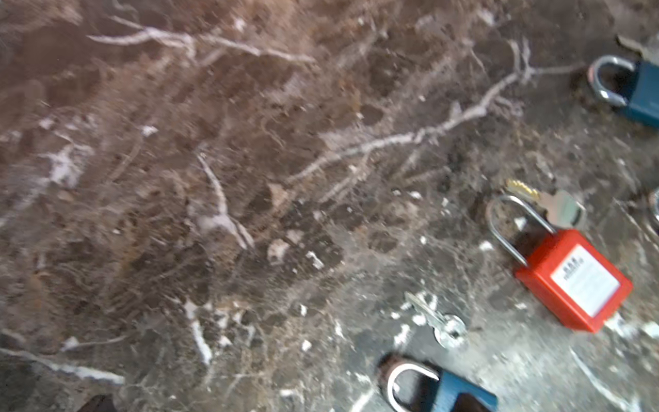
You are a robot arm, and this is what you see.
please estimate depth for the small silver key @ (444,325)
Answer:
approx. 23.2 centimeters
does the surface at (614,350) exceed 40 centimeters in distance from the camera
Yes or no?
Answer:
no
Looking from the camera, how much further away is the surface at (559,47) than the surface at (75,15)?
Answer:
approx. 4.1 centimeters
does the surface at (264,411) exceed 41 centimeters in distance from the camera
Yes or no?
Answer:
no
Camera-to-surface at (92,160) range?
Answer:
approx. 22.3 centimeters
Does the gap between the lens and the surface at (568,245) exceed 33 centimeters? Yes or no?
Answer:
no
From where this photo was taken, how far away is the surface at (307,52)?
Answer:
approx. 25.9 centimeters
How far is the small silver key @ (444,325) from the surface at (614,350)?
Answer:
approx. 10.5 centimeters
